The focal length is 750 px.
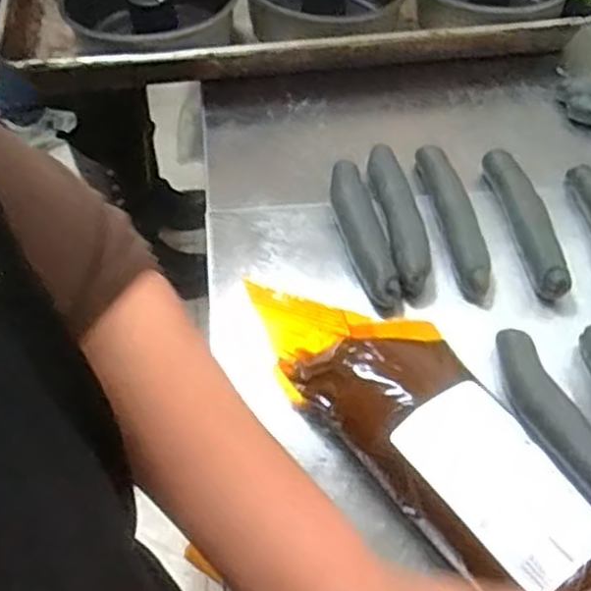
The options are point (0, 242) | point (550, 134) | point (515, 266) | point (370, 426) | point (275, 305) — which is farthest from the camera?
point (550, 134)

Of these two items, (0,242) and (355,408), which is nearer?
(0,242)

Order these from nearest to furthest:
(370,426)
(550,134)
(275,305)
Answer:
(370,426), (275,305), (550,134)

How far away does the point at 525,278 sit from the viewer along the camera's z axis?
572mm

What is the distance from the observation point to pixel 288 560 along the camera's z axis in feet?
1.041

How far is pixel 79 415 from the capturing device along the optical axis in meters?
0.257

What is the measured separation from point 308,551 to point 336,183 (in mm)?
357

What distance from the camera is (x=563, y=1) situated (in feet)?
2.421

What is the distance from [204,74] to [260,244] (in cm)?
21.9

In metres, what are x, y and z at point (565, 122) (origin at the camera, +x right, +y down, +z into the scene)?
(0.257, -0.165, 0.703)

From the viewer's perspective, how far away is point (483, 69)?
30.09 inches

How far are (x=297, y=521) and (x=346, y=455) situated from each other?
151mm

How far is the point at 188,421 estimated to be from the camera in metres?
0.341

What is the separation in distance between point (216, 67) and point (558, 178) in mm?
333

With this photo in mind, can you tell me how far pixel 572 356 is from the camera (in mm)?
528

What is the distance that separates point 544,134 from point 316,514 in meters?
0.487

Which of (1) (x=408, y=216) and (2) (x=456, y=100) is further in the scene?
(2) (x=456, y=100)

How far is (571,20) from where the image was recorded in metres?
0.741

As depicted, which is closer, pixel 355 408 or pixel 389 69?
pixel 355 408

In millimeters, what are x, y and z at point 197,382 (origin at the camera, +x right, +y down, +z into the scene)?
(-45, 40, 349)

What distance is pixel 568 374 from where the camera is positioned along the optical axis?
1.723 feet

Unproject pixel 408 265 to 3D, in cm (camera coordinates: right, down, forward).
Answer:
(8.5, -2.2, 55.9)

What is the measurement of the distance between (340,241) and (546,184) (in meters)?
0.196
